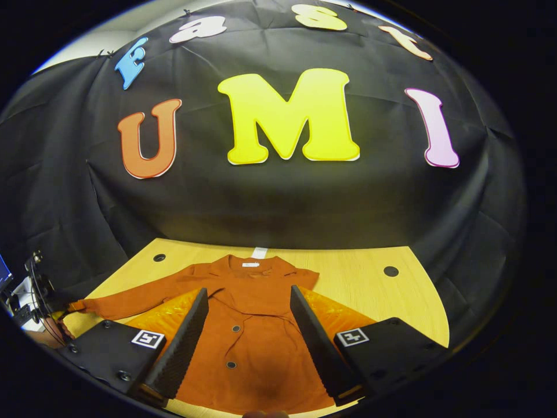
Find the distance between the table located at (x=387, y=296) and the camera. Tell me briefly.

It's 0.410 m away.

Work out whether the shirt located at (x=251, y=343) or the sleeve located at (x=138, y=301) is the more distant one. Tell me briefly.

The sleeve, it's more distant.

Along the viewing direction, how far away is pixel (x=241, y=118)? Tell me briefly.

The depth is 0.447 m.

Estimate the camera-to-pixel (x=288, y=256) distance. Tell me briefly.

The depth is 0.641 m.

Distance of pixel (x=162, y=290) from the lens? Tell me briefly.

0.438 m from the camera.

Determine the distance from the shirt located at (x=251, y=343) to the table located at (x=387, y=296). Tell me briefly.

It's about 0.389 m.

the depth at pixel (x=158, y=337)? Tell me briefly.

Roughly 0.055 m.

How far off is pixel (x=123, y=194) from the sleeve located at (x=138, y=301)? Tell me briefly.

0.487 m or so.

